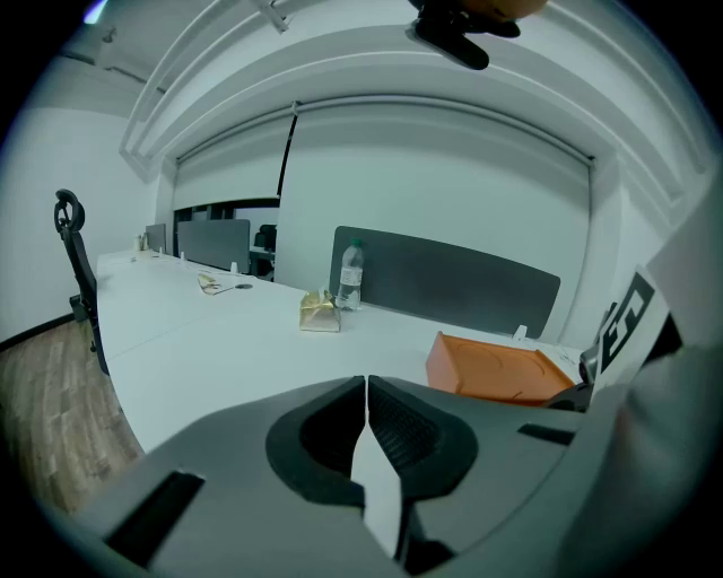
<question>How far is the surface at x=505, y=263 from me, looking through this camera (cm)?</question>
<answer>Roughly 42.8 centimetres from the viewpoint.</answer>
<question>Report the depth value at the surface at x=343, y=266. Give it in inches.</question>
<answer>19.0 inches from the camera.</answer>
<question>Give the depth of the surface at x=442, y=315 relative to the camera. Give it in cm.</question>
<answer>It's about 52.4 centimetres away.</answer>
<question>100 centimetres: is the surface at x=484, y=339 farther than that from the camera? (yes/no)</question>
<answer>no</answer>
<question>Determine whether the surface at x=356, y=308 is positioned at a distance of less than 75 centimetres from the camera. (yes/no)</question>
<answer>yes</answer>
